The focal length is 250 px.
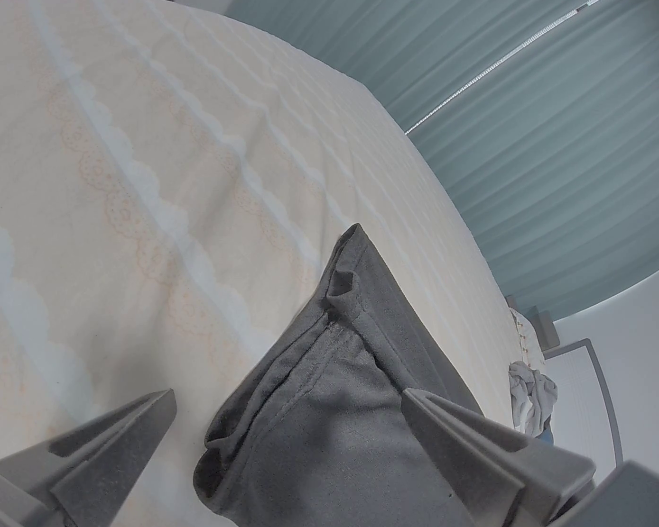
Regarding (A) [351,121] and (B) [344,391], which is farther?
(A) [351,121]

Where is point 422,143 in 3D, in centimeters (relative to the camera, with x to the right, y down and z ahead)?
(58.6, -72.9, 141.6)

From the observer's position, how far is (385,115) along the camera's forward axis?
900 millimetres

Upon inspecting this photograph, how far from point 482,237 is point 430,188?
104.0cm

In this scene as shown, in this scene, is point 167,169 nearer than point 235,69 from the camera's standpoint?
Yes

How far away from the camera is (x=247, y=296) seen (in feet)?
0.397

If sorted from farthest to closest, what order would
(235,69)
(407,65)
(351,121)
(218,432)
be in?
(407,65), (351,121), (235,69), (218,432)

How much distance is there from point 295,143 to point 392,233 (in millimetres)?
152

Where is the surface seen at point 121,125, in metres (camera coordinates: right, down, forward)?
(-0.110, -0.079, 0.094)

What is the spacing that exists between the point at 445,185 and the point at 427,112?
45.0 cm

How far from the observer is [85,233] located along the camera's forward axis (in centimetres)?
6.6

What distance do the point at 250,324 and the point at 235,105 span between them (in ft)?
0.630

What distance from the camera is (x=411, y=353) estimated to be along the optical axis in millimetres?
183

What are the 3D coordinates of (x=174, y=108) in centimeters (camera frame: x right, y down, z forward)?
(-10.4, -11.2, 13.4)

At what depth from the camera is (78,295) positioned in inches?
2.26

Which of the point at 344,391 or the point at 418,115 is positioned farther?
the point at 418,115

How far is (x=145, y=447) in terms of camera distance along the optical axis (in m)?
0.052

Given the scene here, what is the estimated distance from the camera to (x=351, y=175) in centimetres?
28.5

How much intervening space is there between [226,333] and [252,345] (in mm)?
14

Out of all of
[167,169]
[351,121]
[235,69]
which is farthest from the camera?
[351,121]

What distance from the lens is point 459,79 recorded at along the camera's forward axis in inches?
45.47

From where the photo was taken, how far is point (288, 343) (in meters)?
0.122

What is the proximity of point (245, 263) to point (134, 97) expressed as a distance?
13.2cm
